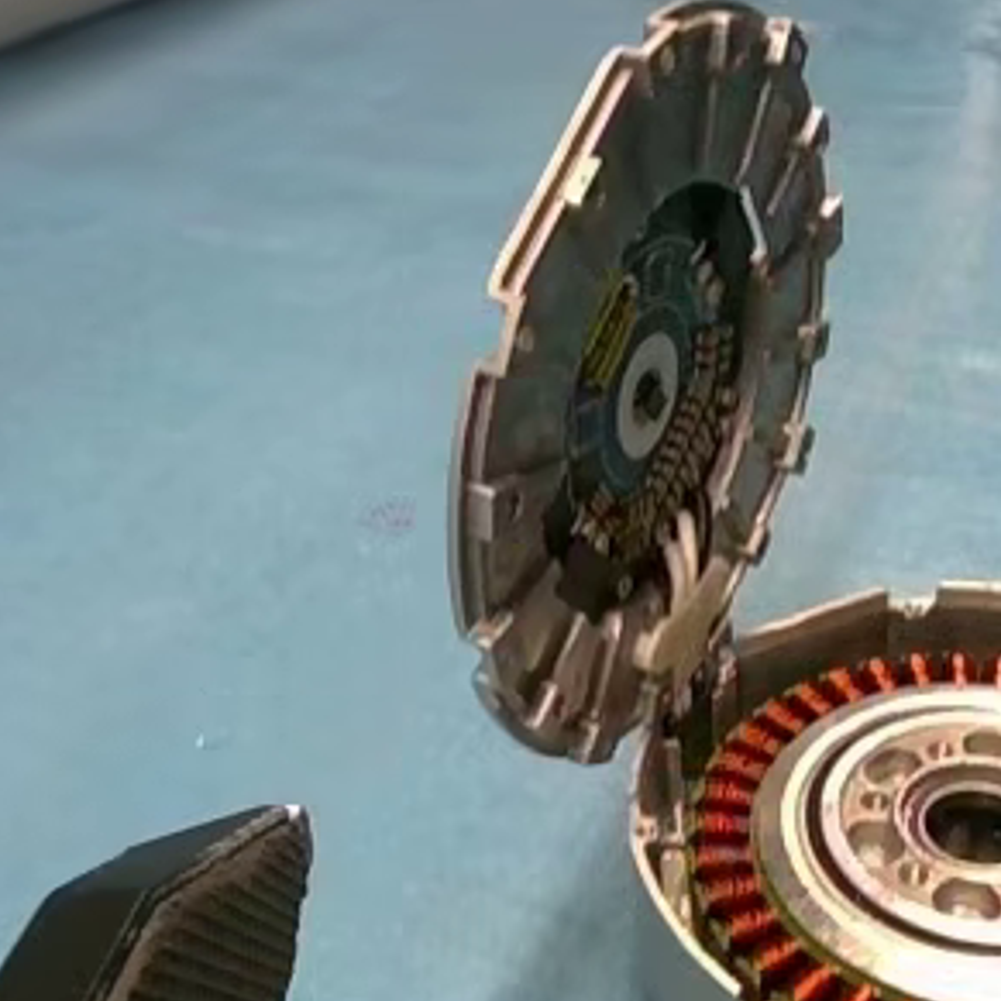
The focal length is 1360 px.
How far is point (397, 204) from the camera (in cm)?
43.3
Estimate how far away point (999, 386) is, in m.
0.327
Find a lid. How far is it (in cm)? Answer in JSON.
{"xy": [634, 417], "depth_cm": 16.7}
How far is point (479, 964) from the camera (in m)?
0.200
